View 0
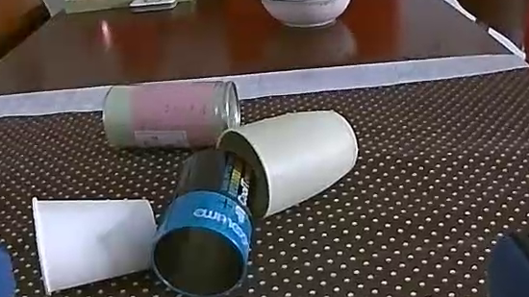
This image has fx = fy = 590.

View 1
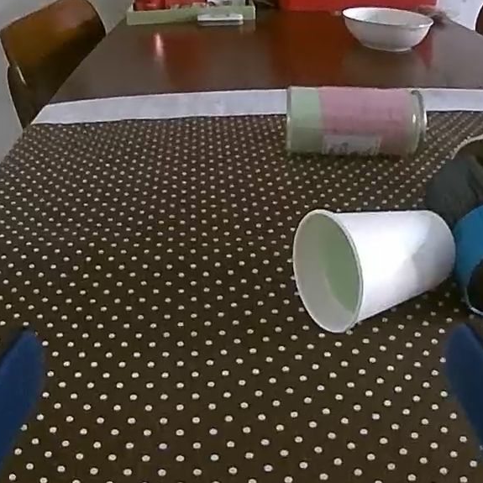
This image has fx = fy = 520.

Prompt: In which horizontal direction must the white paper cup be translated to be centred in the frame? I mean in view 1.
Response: Left

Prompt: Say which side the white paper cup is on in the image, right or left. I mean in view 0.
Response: Left

